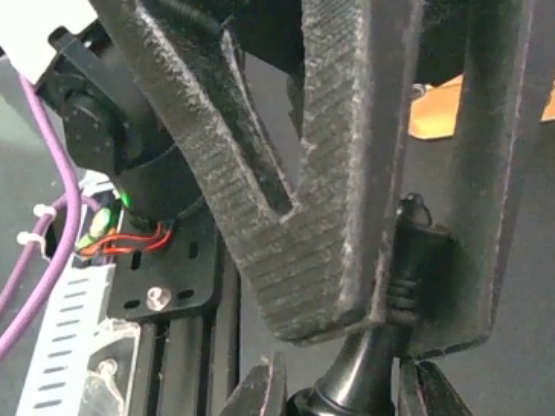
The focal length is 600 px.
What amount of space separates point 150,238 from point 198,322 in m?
0.071

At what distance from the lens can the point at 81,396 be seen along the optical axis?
357mm

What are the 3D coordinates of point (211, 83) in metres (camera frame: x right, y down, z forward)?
(-0.010, -0.019, 0.092)

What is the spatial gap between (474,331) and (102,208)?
39.8 cm

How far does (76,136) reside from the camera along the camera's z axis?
34.4 centimetres

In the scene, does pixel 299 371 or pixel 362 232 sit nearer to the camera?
pixel 362 232

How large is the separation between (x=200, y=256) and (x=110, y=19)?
0.297 meters

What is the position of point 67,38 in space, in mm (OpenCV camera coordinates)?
(-108, -88, 315)

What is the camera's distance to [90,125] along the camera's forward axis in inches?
13.03

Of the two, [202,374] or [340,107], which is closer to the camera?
[340,107]

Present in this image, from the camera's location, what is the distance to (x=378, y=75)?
0.226 ft

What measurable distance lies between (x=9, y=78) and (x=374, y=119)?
684 mm

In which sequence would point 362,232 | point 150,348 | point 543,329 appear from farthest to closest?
point 150,348 > point 543,329 > point 362,232

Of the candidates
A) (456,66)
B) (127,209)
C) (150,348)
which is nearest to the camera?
(456,66)

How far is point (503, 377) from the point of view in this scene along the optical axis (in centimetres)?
29.6

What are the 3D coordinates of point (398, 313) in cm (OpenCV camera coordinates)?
(1.9, 1.6, 9.0)

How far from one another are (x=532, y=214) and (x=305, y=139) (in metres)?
0.325

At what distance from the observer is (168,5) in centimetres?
9.8

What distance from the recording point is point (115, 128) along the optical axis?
13.06 inches

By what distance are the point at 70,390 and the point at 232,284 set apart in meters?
0.112

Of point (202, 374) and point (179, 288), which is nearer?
point (202, 374)

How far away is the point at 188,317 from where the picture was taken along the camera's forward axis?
1.218 ft

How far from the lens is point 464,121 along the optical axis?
96 mm
